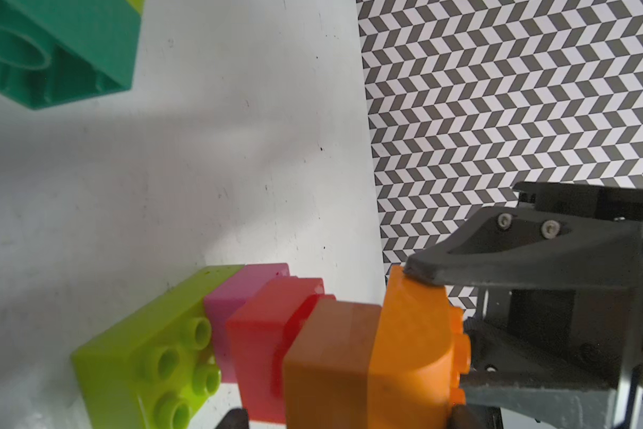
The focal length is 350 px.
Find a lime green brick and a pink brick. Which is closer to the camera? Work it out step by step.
Lime green brick: at (148, 376), depth ≈ 9.5 cm
Pink brick: at (240, 287), depth ≈ 12.6 cm
Depths: 9.5 < 12.6
Closer to the camera: lime green brick
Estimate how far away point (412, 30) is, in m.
0.596
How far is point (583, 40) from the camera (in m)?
0.543
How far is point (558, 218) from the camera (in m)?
0.129
